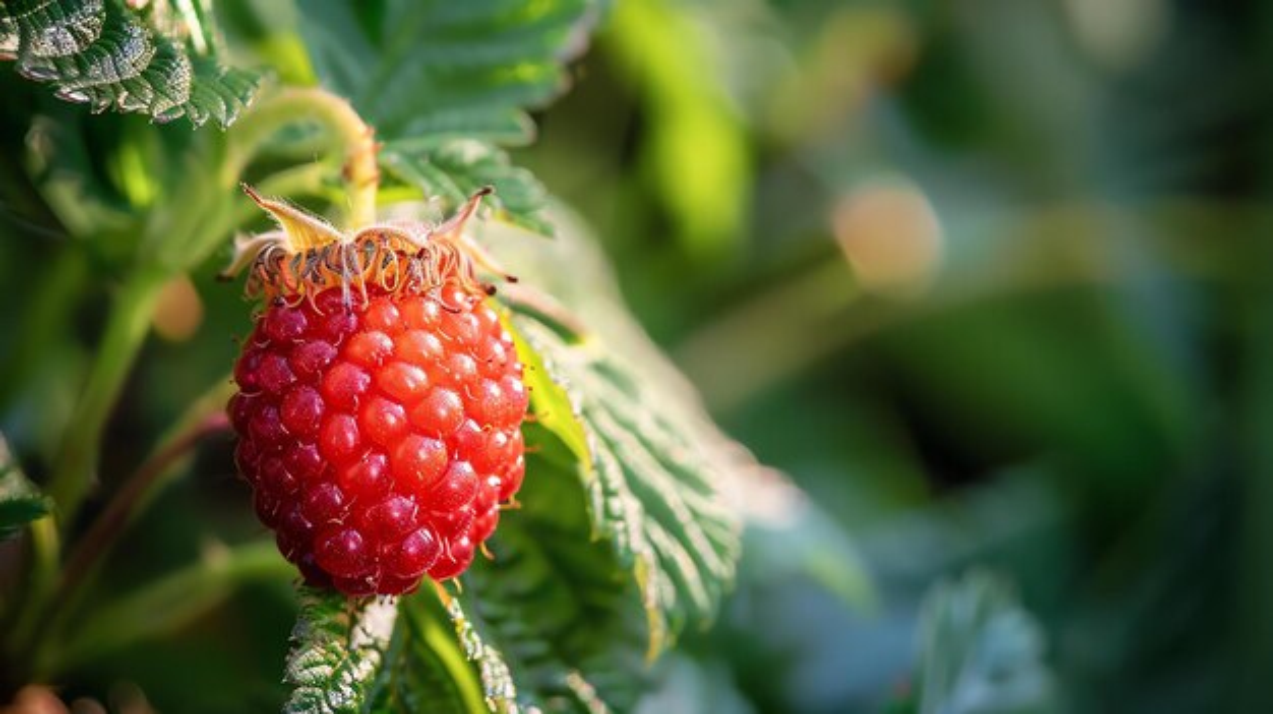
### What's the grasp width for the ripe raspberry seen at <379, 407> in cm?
1.8 cm

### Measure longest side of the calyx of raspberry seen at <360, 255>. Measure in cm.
1.7 cm

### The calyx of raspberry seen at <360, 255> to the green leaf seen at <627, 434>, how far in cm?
2.8 cm

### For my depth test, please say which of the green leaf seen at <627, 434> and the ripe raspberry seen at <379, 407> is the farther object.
the green leaf

